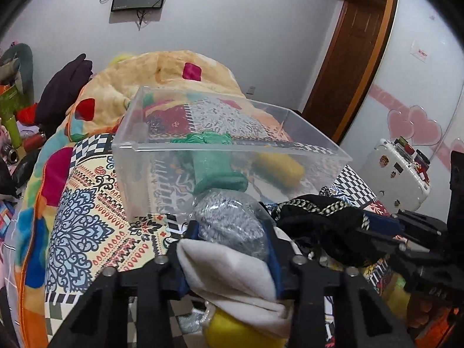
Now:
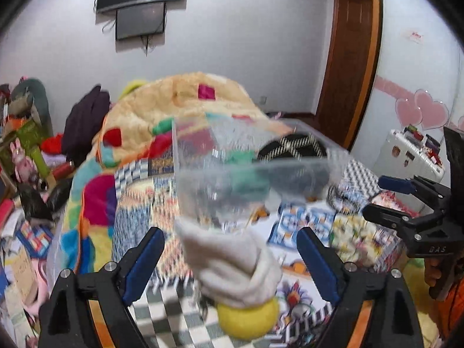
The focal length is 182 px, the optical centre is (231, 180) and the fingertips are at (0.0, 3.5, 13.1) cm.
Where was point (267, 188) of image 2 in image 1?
[243, 178]
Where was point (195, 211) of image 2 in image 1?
[144, 200]
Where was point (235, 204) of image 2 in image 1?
[199, 194]
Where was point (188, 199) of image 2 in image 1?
[134, 183]
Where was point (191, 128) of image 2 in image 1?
[167, 104]
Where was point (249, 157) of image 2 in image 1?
[224, 139]
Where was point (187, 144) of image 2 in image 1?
[158, 120]
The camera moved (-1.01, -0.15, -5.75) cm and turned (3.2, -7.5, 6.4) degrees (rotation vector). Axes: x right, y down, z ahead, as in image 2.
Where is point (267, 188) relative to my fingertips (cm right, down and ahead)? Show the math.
In image 1: (243, 178)
Lens distortion: small
With the camera's turn undone = (243, 178) rotated by (-3.2, 7.5, -6.4) degrees = (268, 186)
Disparity in y = 186 - 188 = -2 px, too small to triangulate
Depth ≈ 21.3 cm
Right of the camera = (x - centre x) × depth / focal length = (267 - 231) × 21.3 / 182 = 4.2 cm
Down from the camera = (y - centre y) × depth / focal length = (188 - 180) × 21.3 / 182 = 0.9 cm
From the fingertips = (right, down, depth) - fingertips = (4.2, 0.9, 21.3) - (0.0, 3.5, 13.1) = (4.2, -2.6, 8.2) cm
Would the fingertips close on that exact spot? no
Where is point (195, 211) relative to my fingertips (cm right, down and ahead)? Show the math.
In image 1: (144, 200)
Lens distortion: too large to triangulate
Depth ≈ 20.0 cm
Right of the camera ≈ -4.1 cm
Down from the camera ≈ 3.6 cm
From the fingertips = (right, down, depth) - fingertips = (-4.1, 3.6, 20.0) - (0.0, 3.5, 13.1) = (-4.1, 0.1, 6.9) cm
Would the fingertips close on that exact spot? no
